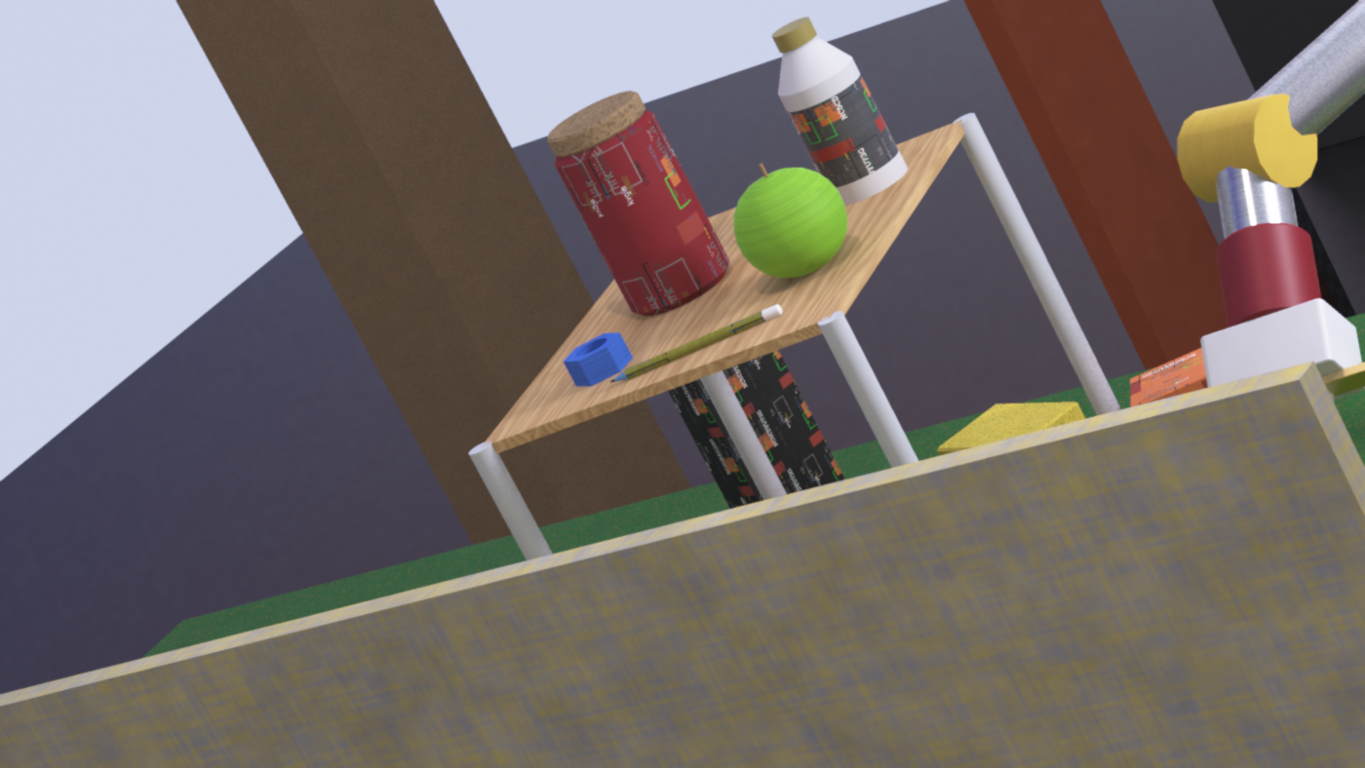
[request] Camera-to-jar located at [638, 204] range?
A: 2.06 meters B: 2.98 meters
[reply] B
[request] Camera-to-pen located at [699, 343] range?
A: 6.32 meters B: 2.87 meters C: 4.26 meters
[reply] B
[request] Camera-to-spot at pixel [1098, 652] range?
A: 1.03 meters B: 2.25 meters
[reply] B
